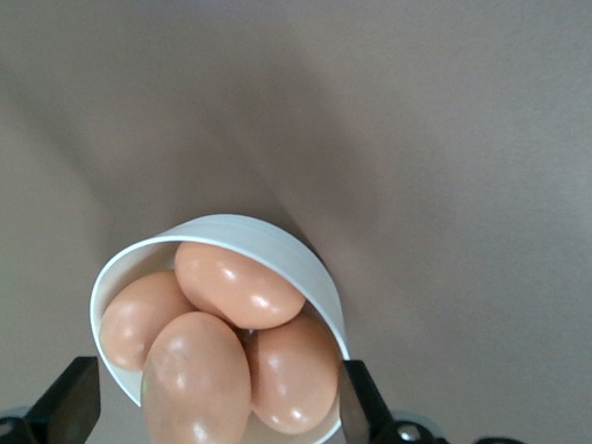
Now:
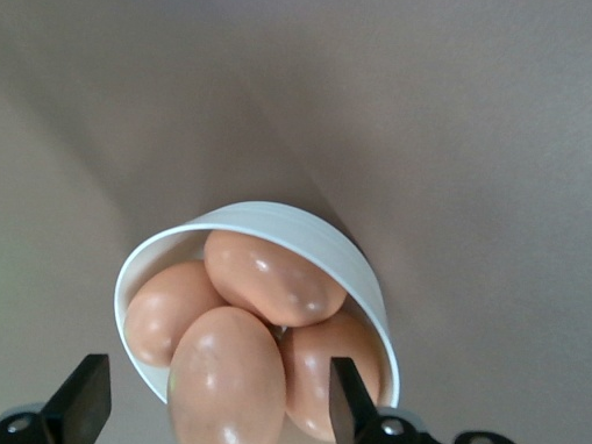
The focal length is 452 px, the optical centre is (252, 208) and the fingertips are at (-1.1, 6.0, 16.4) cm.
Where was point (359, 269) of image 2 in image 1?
[318, 276]
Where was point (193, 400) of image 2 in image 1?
[165, 399]
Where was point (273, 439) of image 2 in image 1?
[239, 434]
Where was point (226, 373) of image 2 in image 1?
[195, 374]
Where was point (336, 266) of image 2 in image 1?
[296, 275]
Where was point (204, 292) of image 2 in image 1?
[174, 299]
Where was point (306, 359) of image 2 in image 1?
[269, 359]
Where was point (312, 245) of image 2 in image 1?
[274, 255]
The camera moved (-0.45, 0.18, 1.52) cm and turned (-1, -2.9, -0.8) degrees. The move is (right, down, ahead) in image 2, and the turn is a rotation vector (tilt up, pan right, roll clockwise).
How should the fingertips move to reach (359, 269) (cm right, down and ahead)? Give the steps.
In image 1: (318, 276)
Lens distortion: small
With the camera's turn undone = (318, 276) rotated by (1, 2.9, 0.8) degrees = (340, 270)
Shift in x = 340 - 359 = -19 px
Pixels from centre = 340 - 252 = 88 px
Depth = (focal length × move right - pixels from centre × move ahead) / shift = (452 × (-0.45) - 88 × 1.52) / (-19) = (-203.4 - 133.76) / (-19) = -337.16 / (-19) = 17.7 cm
Right of the camera = (x - centre x) × depth / focal length = (359 - 252) × 17.7 / 452 = 4.2 cm
Down from the camera = (y - centre y) × depth / focal length = (269 - 208) × 17.7 / 452 = 2.4 cm
From the fingertips = (right, down, depth) - fingertips = (4.2, 2.4, 17.7) - (-1.1, 6.0, 16.4) = (5.3, -3.6, 1.3) cm
Would the fingertips close on that exact spot? no
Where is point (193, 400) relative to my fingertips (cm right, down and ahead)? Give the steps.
In image 1: (165, 399)
Lens distortion: small
With the camera's turn undone = (165, 399) rotated by (1, 2.9, 0.8) degrees = (186, 387)
Shift in y = 387 - 400 = -13 px
Pixels from centre = 387 - 208 = 179 px
Depth = (focal length × move down - pixels from centre × move ahead) / shift = (452 × 0.18 - 179 × 1.52) / (-13) = (81.36 - 272.08) / (-13) = -190.72 / (-13) = 14.7 cm
Right of the camera = (x - centre x) × depth / focal length = (193 - 252) × 14.7 / 452 = -1.9 cm
Down from the camera = (y - centre y) × depth / focal length = (400 - 208) × 14.7 / 452 = 6.2 cm
From the fingertips = (right, down, depth) - fingertips = (-1.9, 6.2, 14.7) - (-1.1, 6.0, 16.4) = (-0.8, 0.2, -1.7) cm
Would the fingertips close on that exact spot? yes
